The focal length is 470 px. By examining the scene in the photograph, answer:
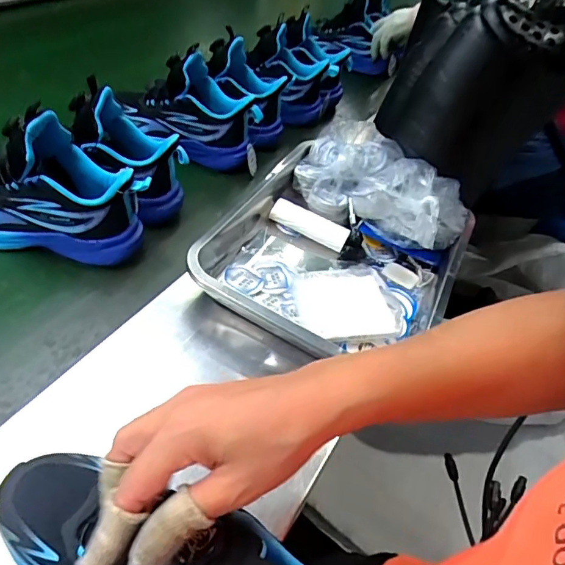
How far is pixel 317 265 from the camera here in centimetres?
59.8

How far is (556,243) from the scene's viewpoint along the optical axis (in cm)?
114.0

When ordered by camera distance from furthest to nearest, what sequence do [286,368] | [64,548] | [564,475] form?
1. [286,368]
2. [64,548]
3. [564,475]

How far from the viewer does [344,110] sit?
3.383 ft

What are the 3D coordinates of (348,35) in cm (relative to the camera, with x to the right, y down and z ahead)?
(16.5, -61.9, 119.4)

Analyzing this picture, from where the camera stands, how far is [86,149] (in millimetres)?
546

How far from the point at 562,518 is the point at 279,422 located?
4.82 inches

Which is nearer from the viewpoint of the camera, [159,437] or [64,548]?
[159,437]

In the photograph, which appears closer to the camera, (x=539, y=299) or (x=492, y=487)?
(x=539, y=299)

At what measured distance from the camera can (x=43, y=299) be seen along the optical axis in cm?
50.3

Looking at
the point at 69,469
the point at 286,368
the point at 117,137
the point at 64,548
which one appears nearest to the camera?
the point at 64,548

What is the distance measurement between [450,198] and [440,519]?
2.247 feet

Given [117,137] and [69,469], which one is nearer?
[69,469]

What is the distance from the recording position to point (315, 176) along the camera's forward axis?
64.5cm

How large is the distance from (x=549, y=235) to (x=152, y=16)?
1.243m

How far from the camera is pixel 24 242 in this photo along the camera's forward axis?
0.526 m

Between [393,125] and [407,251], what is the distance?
0.223m

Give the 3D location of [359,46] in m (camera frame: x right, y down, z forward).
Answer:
(0.193, -0.602, 1.213)

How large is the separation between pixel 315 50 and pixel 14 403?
0.849 m

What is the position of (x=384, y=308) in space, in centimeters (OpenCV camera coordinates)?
(11.7, 3.0, 55.7)

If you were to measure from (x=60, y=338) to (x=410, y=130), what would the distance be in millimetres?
540

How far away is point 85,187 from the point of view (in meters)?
0.553

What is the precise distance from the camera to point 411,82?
739mm
